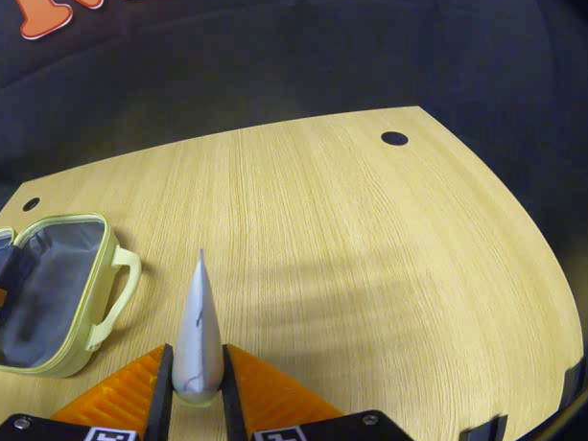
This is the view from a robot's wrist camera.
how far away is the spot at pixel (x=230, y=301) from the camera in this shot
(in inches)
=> roughly 14.1 in
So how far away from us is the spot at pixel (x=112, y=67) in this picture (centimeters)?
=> roughly 44.3 cm
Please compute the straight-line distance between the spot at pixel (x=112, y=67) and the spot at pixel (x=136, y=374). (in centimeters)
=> roughly 59.2 cm
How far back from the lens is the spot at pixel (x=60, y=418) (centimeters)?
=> roughly 5.6 cm
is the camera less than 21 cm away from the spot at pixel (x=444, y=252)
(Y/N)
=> N
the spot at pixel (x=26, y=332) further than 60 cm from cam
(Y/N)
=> N
